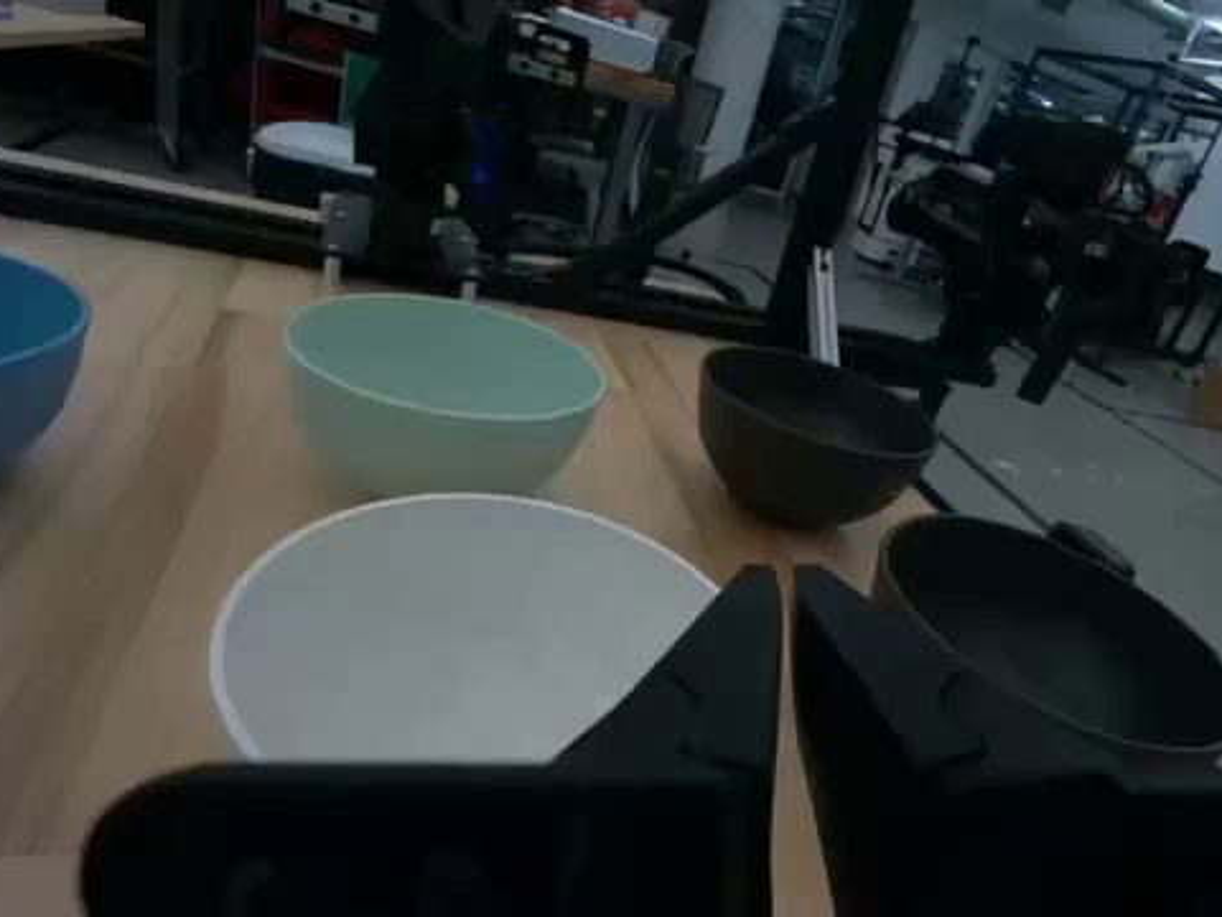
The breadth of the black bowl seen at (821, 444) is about 129 millimeters.
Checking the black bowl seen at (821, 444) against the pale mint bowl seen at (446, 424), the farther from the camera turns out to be the black bowl.
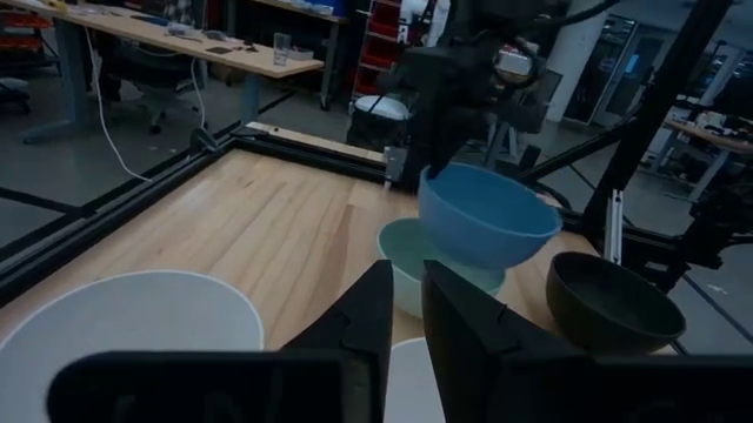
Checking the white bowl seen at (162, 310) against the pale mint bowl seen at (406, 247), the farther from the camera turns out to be the pale mint bowl.
